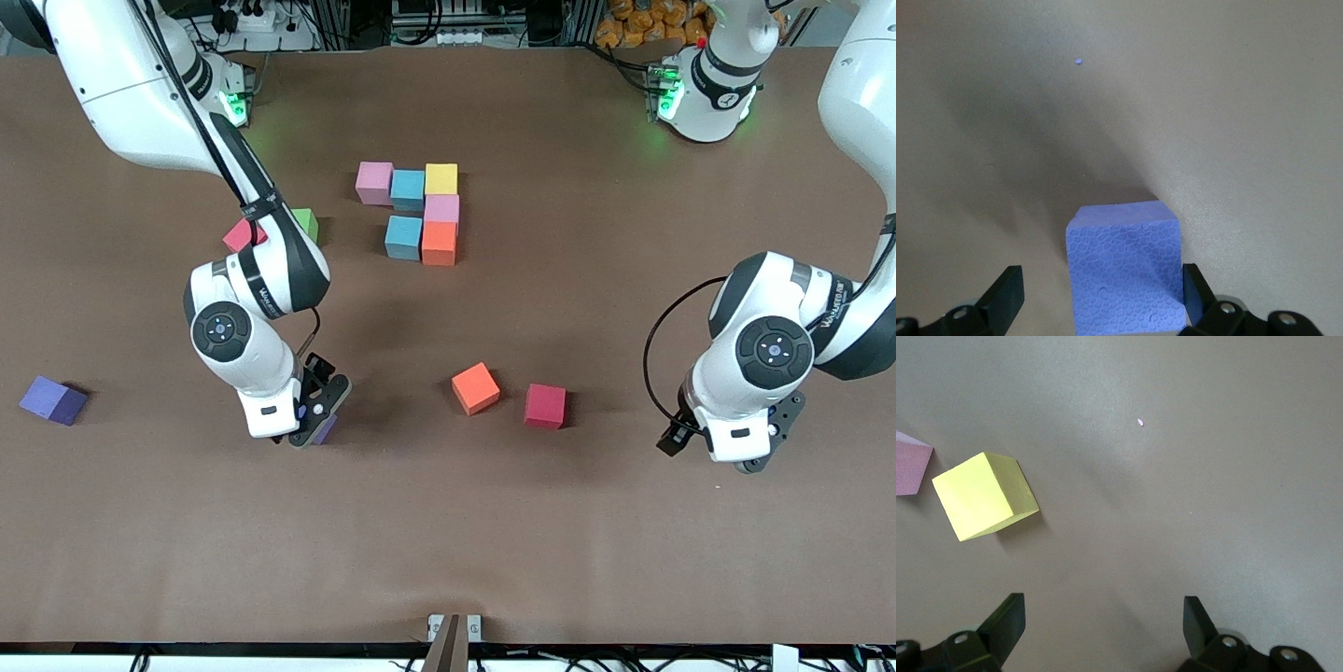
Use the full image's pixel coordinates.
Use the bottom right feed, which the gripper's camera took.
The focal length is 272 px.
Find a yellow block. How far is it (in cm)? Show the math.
Location: (982, 495)
Opposite edges: (946, 512), (1023, 475)
Span in the image = √((1023 − 946)² + (512 − 475)²) = 85 px
Real span ≈ 8.1 cm
Distance = focal length × real span / span in the image = 272 × 8.1 / 85 = 25.9 cm
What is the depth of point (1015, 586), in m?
0.308
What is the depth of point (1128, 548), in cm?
29.2
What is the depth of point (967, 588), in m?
0.315
